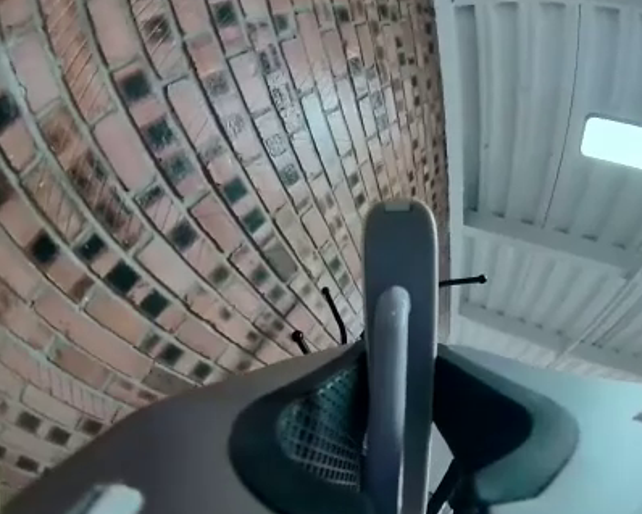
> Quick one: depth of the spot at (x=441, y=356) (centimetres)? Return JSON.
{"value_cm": 8.5}
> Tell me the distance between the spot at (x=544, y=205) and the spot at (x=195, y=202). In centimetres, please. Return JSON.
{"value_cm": 194.3}
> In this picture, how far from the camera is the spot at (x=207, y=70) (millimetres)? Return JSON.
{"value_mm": 347}
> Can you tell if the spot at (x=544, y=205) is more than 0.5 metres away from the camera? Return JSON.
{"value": true}
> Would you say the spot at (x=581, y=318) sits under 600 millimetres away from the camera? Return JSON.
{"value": false}
